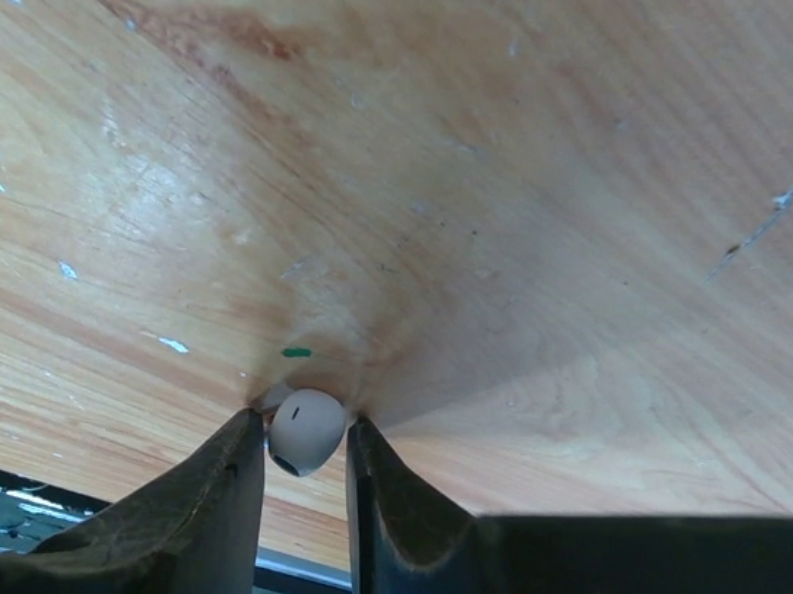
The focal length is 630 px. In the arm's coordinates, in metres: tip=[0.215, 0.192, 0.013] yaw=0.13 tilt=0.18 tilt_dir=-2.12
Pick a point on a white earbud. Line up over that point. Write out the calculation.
White earbud: at (310, 419)
Spot straight below the gripper: (303, 422)
Gap right in the image ≈ 0.002 m
Gap up in the image ≈ 0.009 m
Image right, in the arm's axes = (cos(yaw), sin(yaw)) = (cos(0.13), sin(0.13)) = (0.992, 0.130)
Image up, in the arm's axes = (-sin(yaw), cos(yaw)) = (-0.130, 0.992)
Move = gap right × image right + gap up × image up = 0.002 × (0.992, 0.130) + 0.009 × (-0.130, 0.992) = (0.001, 0.009) m
Goal = tip + move = (0.215, 0.192) + (0.001, 0.009) = (0.216, 0.201) m
Length of the move = √(0.001² + 0.009²) = 0.009 m
Lined up before the move (within 0.02 m)? 0.009 < 0.02, so yes
